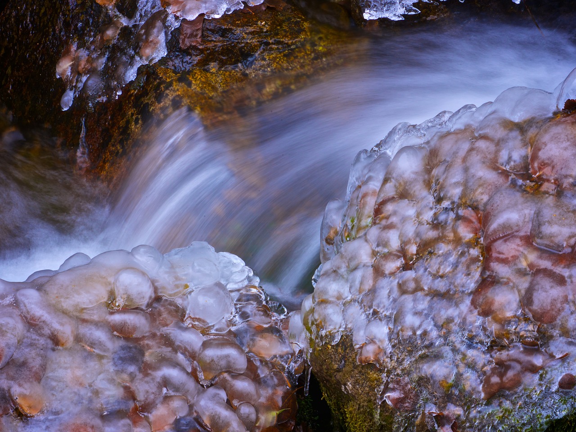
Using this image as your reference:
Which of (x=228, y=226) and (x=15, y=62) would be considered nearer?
(x=228, y=226)

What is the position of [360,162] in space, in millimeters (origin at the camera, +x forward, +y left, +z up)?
(2092, -335, 248)

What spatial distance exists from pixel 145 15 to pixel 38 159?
122 centimetres

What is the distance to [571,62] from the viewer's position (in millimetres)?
2525

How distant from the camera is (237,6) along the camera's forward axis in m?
2.68

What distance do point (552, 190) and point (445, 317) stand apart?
0.51 m

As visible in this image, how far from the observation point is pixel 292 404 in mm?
1984

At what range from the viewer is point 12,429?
152 cm

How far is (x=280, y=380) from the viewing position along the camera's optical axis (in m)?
1.96

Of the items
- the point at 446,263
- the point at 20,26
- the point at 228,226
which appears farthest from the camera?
the point at 20,26

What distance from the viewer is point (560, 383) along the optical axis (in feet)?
4.32

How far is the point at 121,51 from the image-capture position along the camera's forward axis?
2.84 meters

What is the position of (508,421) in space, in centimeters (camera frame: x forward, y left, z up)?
(139, -68, -63)

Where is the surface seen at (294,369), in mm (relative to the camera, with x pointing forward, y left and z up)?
(2031, -29, -687)

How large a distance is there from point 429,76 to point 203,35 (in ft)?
4.51

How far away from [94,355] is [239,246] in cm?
111

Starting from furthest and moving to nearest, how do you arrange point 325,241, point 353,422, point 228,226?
point 228,226
point 325,241
point 353,422

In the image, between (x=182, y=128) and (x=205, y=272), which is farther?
(x=182, y=128)

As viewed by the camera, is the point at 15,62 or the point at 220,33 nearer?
the point at 220,33

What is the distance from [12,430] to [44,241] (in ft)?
5.30

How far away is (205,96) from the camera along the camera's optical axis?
2760 millimetres

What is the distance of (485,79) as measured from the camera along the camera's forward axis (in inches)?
104

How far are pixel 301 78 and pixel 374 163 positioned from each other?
1.06m
